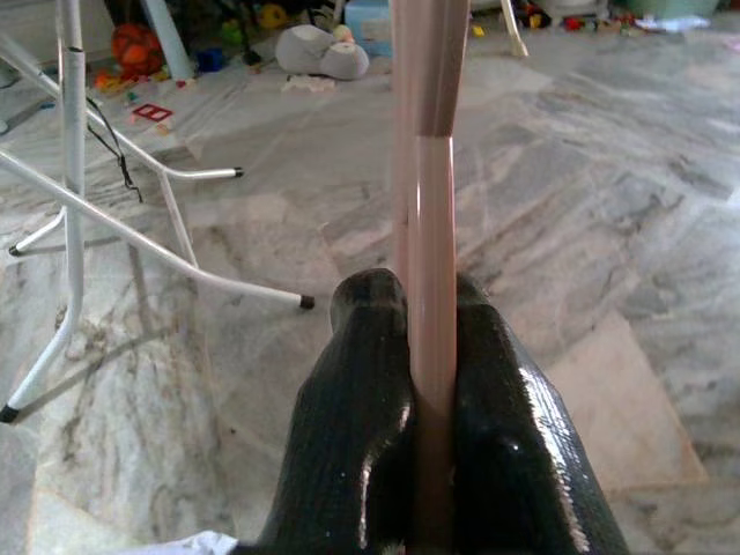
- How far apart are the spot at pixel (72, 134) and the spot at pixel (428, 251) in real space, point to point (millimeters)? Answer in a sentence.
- The spot at pixel (72, 134) and the spot at pixel (428, 251) are 785mm apart.
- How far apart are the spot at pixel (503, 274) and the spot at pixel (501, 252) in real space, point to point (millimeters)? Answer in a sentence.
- The spot at pixel (503, 274) and the spot at pixel (501, 252) are 68mm apart.
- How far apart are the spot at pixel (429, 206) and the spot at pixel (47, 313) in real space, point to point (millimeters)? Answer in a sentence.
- The spot at pixel (429, 206) and the spot at pixel (47, 313) are 1232mm apart.
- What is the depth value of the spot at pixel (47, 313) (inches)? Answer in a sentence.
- Measured from the camera, the spot at pixel (47, 313) is 41in away.
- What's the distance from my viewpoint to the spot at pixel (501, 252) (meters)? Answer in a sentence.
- The spot at pixel (501, 252) lies at roughly 1.09m from the camera.
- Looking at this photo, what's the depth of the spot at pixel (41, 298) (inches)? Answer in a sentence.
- The range from the camera to the spot at pixel (41, 298) is 43in.
